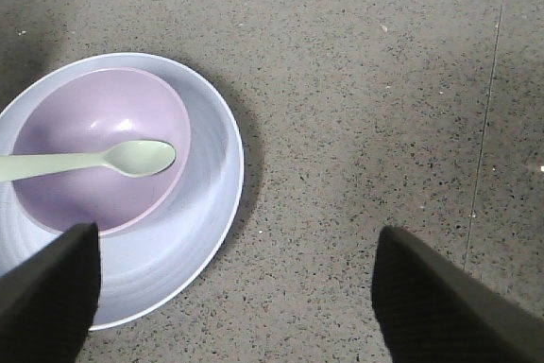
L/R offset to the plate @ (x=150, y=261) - 6.6 cm left
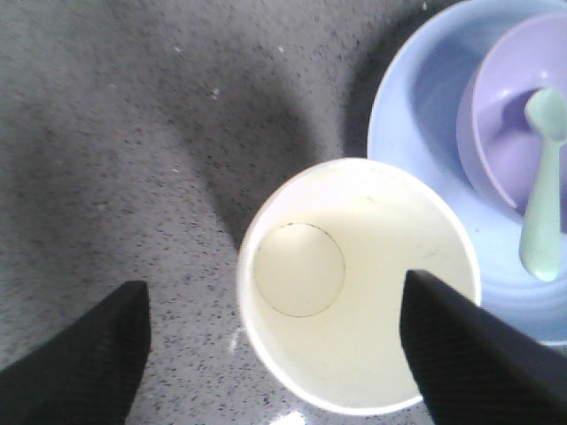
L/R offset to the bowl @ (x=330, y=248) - 3.7 cm right
